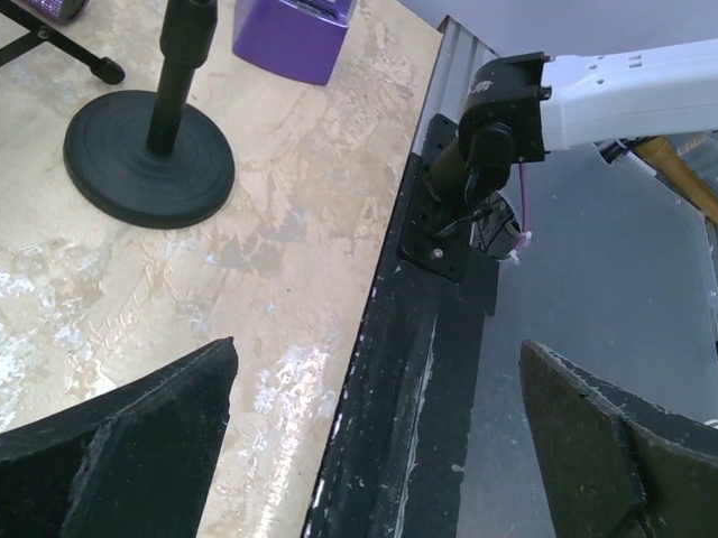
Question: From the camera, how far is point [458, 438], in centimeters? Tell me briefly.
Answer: Point [458, 438] has a depth from the camera of 37.4 cm.

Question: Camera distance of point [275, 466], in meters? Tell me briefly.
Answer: Seen from the camera, point [275, 466] lies at a depth of 0.314 m.

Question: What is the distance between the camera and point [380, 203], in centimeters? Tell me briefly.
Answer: Point [380, 203] has a depth from the camera of 45.2 cm.

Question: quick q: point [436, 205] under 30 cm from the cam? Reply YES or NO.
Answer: NO

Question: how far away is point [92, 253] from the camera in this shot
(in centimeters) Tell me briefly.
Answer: The camera sees point [92, 253] at a depth of 31.9 cm.

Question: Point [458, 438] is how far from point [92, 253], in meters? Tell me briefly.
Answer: The distance separating point [92, 253] and point [458, 438] is roughly 0.291 m.

